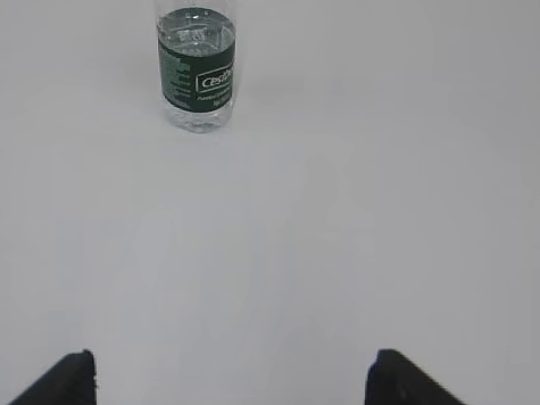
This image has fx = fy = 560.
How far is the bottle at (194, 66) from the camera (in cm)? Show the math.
True size ≈ 5.8 cm
Endpoints: (159, 66), (234, 66)
Size in the image = 234 − 159 = 75 px
Distance from the camera = focal length × true size ÷ size in the image = 560 × 5.8 ÷ 75 = 43.3 cm
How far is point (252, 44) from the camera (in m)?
0.54
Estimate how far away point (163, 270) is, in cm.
39.9
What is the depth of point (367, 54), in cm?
53.5
